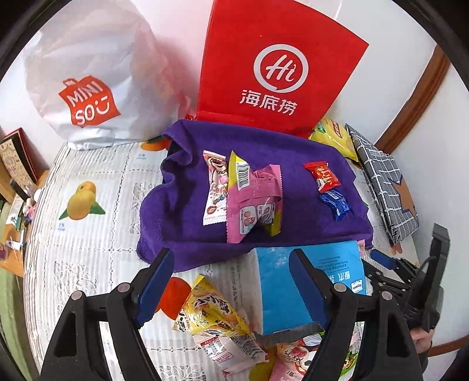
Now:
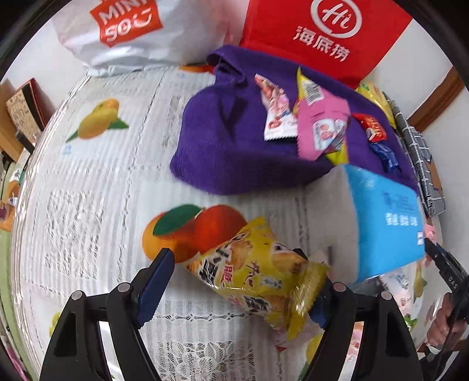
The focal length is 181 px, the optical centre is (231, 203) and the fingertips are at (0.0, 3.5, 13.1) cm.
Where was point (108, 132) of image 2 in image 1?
[91, 215]
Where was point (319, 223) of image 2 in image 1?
[246, 288]
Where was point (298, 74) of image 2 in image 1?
[232, 155]
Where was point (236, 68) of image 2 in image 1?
[184, 149]
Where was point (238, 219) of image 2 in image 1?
[186, 286]
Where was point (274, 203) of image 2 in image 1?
[214, 272]
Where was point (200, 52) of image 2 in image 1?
[157, 128]
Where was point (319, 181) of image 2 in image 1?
[246, 256]
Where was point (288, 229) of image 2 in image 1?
[224, 291]
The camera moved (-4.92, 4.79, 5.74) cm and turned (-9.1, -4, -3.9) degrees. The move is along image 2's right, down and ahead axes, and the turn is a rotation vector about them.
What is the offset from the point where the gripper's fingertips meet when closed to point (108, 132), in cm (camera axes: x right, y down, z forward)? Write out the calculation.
Same point in image 1: (91, 215)
Lens distortion: too large to triangulate
Depth by eye: about 14.7 cm
Right of the camera: about -12.9 cm
Down from the camera: about -7.5 cm
Offset = (right, down, depth) - fingertips = (-12.9, -7.5, 14.7) - (0.0, 3.5, 13.1) = (-12.9, -11.0, 1.6) cm
Is that point where the fingertips would close? no
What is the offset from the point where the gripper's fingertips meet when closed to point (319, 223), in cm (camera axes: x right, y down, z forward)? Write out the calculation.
Same point in image 1: (246, 288)
Lens distortion: too large to triangulate
Depth by eye: about 13.8 cm
Right of the camera: about 7.4 cm
Down from the camera: about 1.7 cm
Offset = (right, down, depth) - fingertips = (7.4, 1.7, 13.8) - (0.0, 3.5, 13.1) = (7.4, -1.8, 0.7) cm
Is that point where the fingertips would close? no
